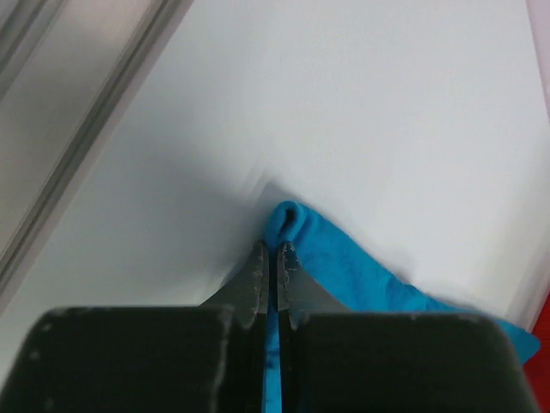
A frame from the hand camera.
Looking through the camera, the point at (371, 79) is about 16.9 centimetres away.
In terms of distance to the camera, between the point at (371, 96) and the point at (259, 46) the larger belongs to the point at (371, 96).
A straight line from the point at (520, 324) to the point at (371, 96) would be 51.4 centimetres long.
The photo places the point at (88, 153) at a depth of 10.5 centimetres.
